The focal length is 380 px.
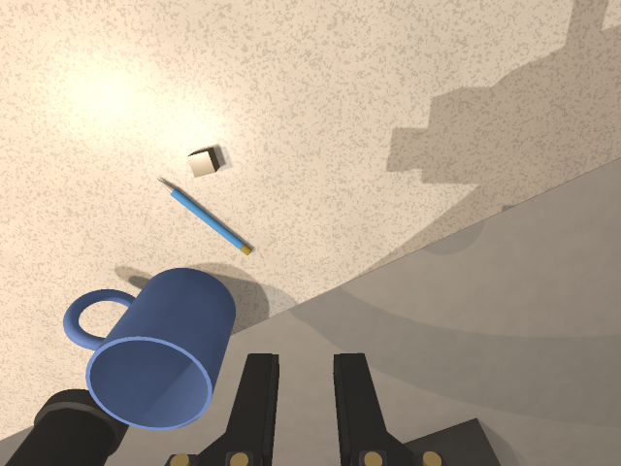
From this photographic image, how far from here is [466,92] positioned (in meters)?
0.278

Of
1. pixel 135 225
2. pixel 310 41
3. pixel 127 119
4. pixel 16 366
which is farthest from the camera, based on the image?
pixel 16 366

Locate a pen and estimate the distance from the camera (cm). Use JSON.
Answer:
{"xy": [207, 217], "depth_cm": 31.1}

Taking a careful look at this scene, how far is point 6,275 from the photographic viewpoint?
1.119 feet

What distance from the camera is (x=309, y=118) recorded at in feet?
0.937

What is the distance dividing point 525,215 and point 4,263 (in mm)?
1107

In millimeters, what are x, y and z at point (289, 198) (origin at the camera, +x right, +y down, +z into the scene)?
(-17, -29, 311)

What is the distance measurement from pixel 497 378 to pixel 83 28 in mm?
1422

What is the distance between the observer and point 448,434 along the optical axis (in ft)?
4.378

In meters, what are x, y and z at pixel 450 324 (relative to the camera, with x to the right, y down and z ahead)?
(0.439, 0.287, 1.175)

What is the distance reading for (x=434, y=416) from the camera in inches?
52.60

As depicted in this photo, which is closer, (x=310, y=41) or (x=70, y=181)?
(x=310, y=41)

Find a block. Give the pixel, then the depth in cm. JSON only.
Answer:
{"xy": [203, 162], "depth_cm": 28.2}

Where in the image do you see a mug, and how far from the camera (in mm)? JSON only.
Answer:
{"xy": [154, 369], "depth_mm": 333}

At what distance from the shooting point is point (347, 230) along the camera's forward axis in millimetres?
323

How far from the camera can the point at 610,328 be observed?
118.1 cm

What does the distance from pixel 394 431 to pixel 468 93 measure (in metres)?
1.381

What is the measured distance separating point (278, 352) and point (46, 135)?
1.045m

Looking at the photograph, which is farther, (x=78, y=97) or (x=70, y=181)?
(x=70, y=181)

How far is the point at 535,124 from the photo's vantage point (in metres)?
0.287
